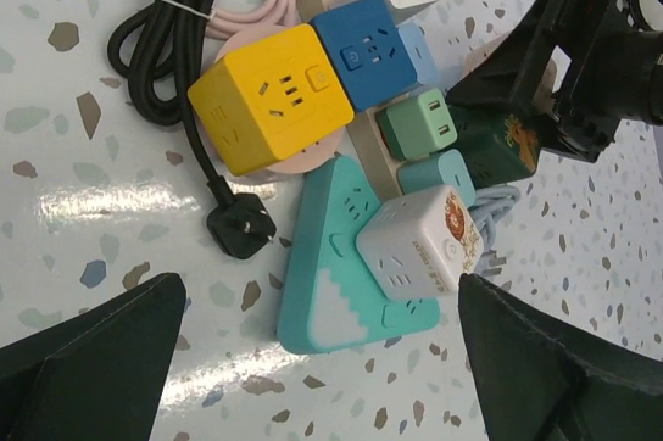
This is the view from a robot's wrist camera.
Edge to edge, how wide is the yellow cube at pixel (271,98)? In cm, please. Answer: 7.9 centimetres
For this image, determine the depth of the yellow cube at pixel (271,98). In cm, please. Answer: 23.9 centimetres
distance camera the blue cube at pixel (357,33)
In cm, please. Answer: 27.6 centimetres
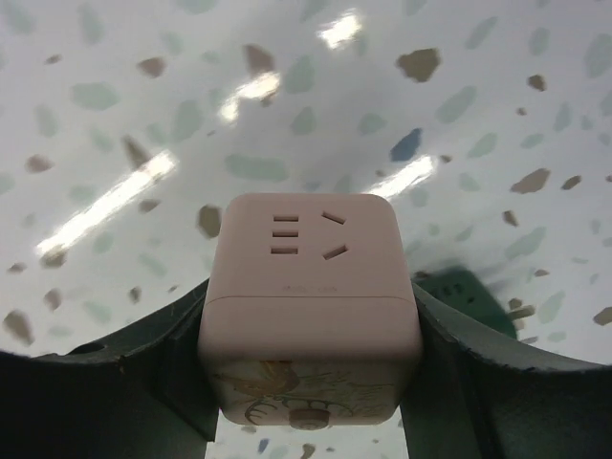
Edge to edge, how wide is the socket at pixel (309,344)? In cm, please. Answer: 5.5 centimetres
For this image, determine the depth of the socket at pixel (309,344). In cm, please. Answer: 8.9 centimetres
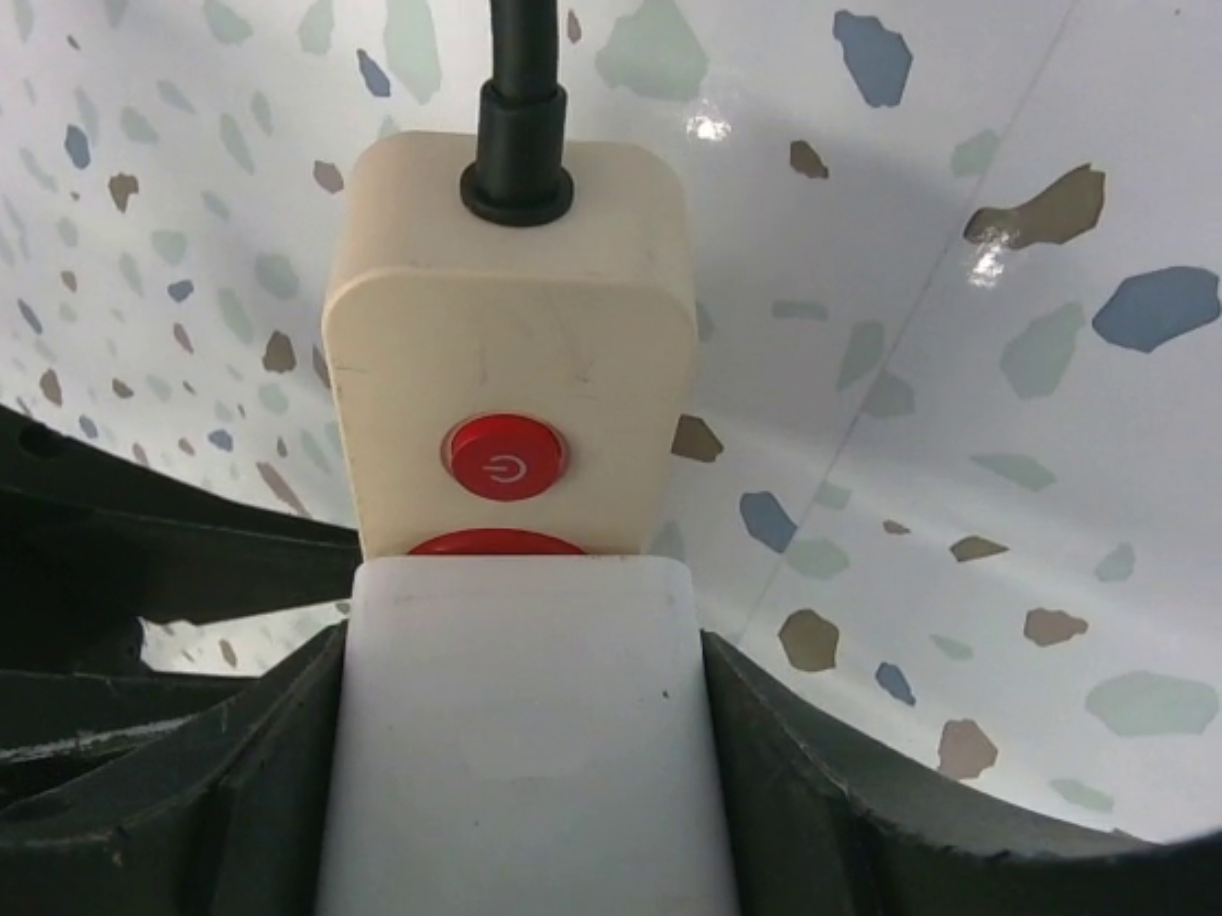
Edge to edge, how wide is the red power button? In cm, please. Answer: 1.6 centimetres
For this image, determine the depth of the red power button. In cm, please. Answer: 11.9 centimetres
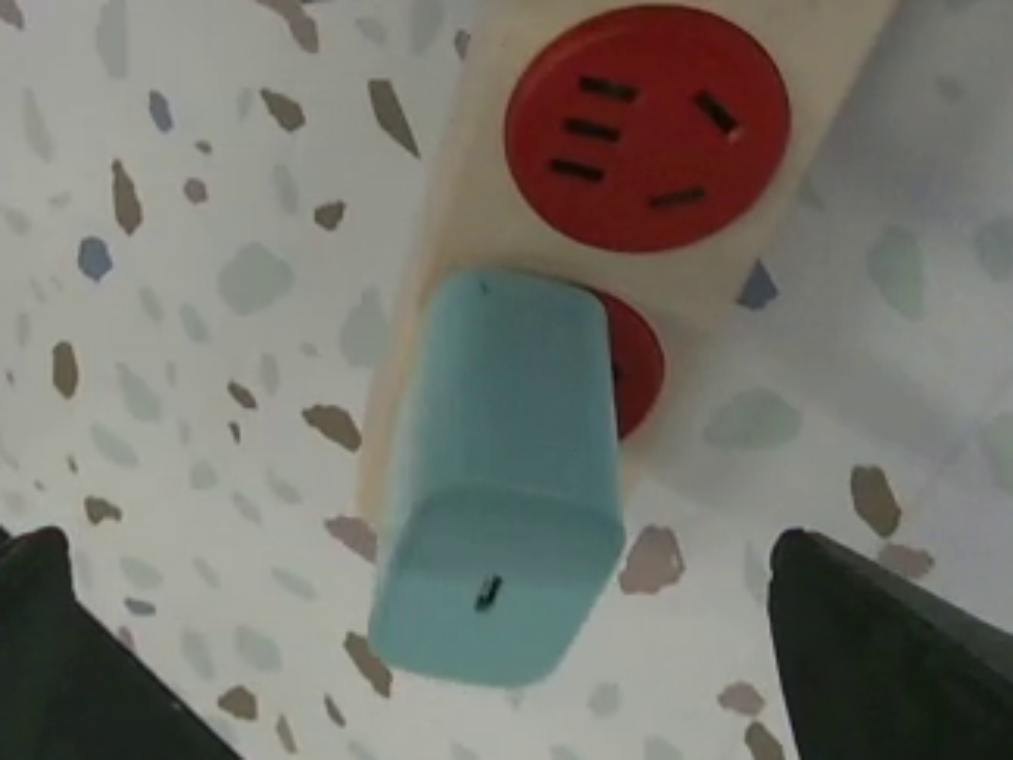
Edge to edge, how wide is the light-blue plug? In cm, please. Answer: 2.9 centimetres
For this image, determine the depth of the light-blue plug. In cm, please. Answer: 15.2 centimetres
